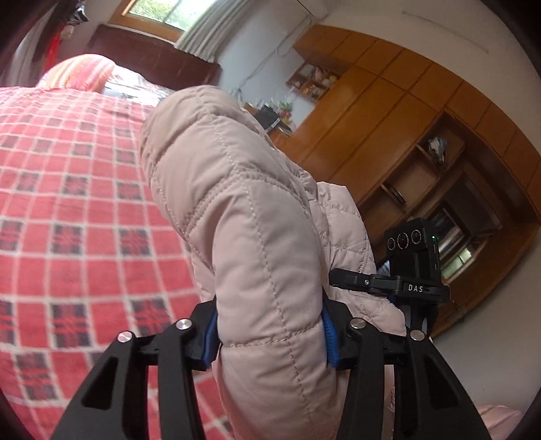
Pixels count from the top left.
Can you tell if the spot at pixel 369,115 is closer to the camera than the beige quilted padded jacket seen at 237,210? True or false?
false
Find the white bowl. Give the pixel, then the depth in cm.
not in view
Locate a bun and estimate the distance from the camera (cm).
not in this picture
